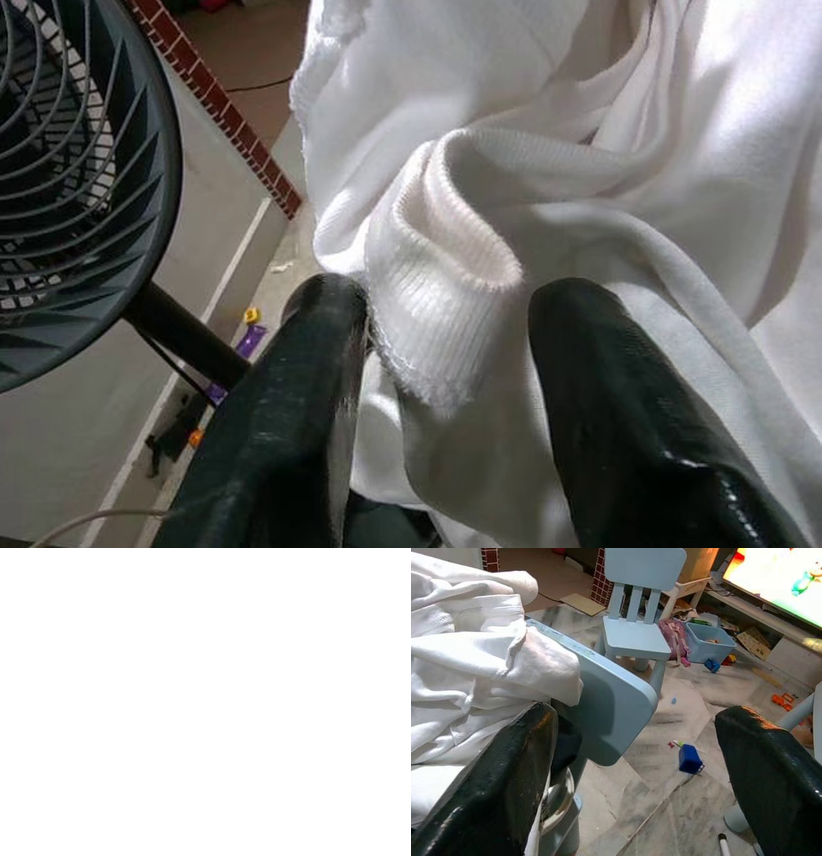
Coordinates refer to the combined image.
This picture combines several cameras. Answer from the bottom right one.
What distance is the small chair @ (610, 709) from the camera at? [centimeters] 40.5
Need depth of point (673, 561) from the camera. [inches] 45.2
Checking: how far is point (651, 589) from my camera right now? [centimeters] 122.3
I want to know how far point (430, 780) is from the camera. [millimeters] 224
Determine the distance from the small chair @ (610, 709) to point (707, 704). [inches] 43.8
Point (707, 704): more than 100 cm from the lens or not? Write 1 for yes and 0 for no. 1
